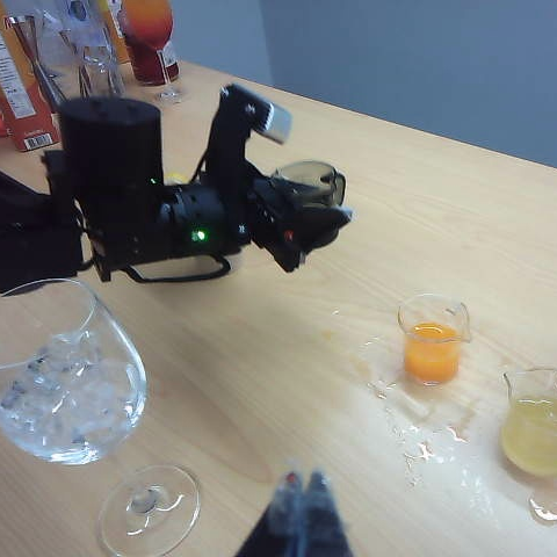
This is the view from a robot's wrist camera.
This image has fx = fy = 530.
**Question:** Left of the end effector or right of it, where's the measuring cup at (549, 420)?
**Answer:** Right.

